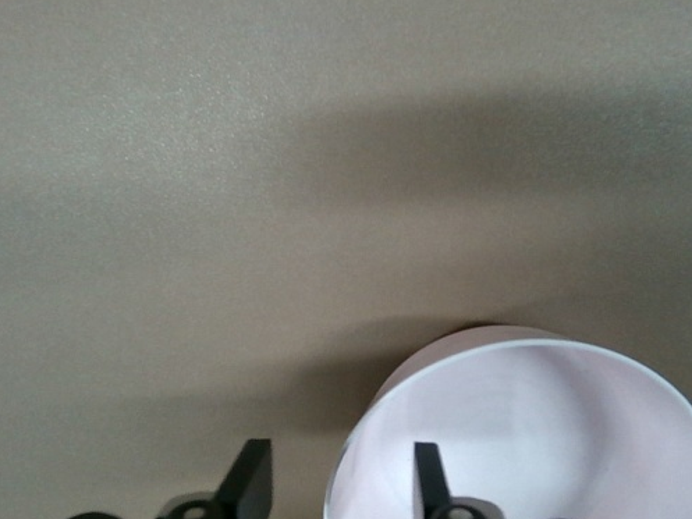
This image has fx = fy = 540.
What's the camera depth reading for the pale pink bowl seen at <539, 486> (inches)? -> About 7.6 in.
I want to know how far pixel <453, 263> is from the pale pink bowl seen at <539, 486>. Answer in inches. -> About 3.6 in.
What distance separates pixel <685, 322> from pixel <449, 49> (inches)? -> About 4.9 in.
